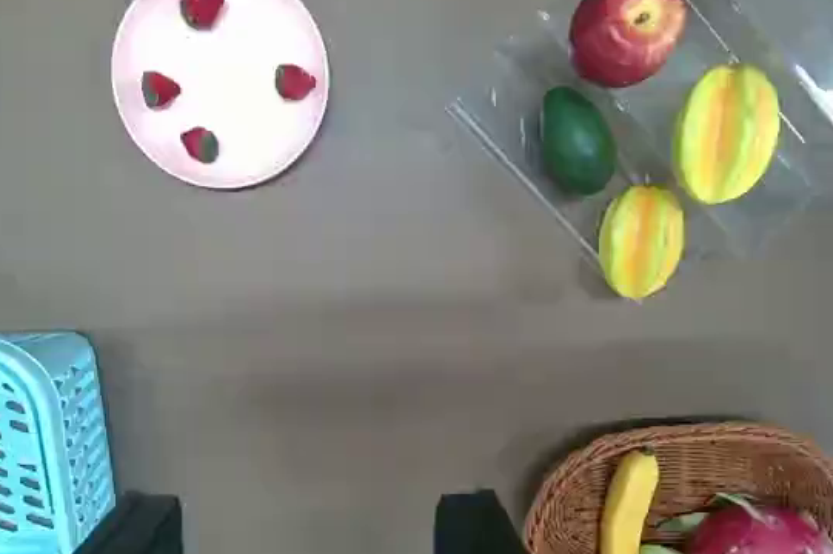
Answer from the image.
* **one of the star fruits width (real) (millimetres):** 73
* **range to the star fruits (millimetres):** 521
